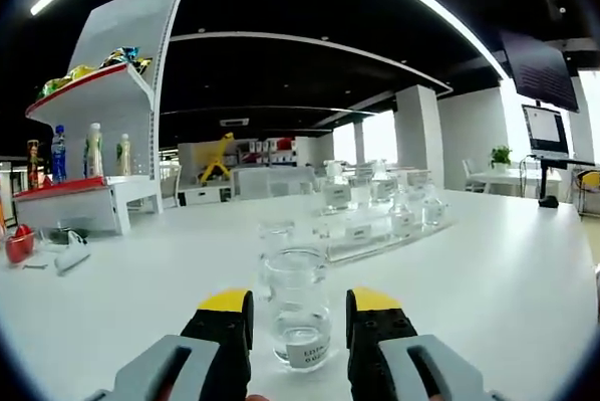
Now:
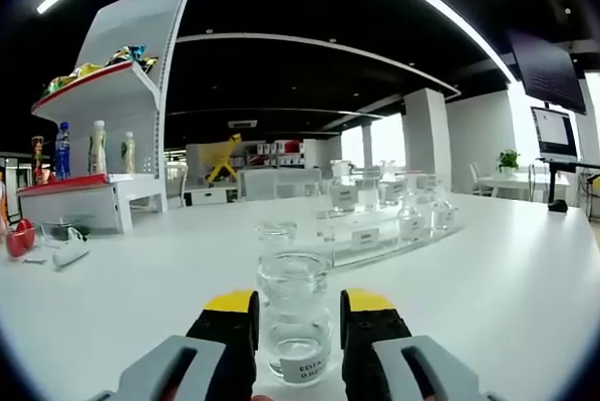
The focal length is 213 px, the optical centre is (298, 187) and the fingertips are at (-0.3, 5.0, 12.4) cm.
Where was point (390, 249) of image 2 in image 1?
[383, 245]
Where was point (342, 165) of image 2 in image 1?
[335, 165]
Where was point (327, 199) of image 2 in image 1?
[321, 197]
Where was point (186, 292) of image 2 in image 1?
[182, 291]
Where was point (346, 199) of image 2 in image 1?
[339, 197]
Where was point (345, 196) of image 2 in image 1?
[339, 194]
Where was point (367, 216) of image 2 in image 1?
[360, 213]
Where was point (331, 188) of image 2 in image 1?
[325, 187]
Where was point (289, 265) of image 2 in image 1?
[293, 260]
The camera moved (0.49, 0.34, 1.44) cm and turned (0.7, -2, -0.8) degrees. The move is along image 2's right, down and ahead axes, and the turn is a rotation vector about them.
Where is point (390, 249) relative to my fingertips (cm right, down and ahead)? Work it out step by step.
In image 1: (383, 245)
Lens distortion: small
Corrected for the turn = (383, 245) rotated by (-0.7, 2, 0.8) degrees = (391, 250)
Shift in x = 391 - 390 = 1 px, too small to triangulate
Depth ~ 31.3 cm
Right of the camera ~ 15.0 cm
Down from the camera ~ 10.1 cm
From the fingertips = (right, down, depth) - fingertips = (15.0, 10.1, 31.3) - (-0.3, 5.0, 12.4) = (15.3, 5.1, 18.9) cm
Would the fingertips close on that exact spot? no
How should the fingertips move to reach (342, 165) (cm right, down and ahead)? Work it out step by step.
In image 1: (335, 165)
Lens distortion: small
Corrected for the turn = (335, 165) rotated by (-0.7, 2, 0.8) degrees = (343, 168)
Shift in y = 168 - 165 = 3 px, too small to triangulate
Depth ~ 36.0 cm
Right of the camera = (x - centre x) * depth / focal length = (342 - 298) * 36.0 / 213 = 7.4 cm
Down from the camera = (y - centre y) * depth / focal length = (165 - 187) * 36.0 / 213 = -3.7 cm
From the fingertips = (right, down, depth) - fingertips = (7.4, -3.7, 36.0) - (-0.3, 5.0, 12.4) = (7.7, -8.7, 23.6) cm
Would the fingertips close on that exact spot? no
